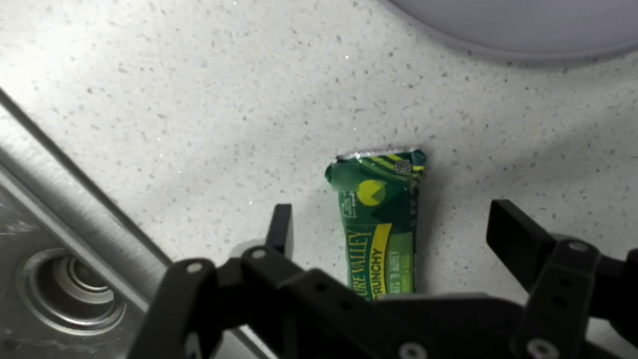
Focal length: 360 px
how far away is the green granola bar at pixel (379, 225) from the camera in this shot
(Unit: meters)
0.188 m or so.
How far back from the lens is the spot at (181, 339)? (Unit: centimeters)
That's 7.9 cm.
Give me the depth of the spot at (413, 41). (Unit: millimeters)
Maybe 179 mm.
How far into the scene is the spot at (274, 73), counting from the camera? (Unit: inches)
Approximately 7.3 in.
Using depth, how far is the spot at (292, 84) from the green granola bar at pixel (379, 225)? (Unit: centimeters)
8.5 cm or so.
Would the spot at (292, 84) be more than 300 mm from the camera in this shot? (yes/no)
No.
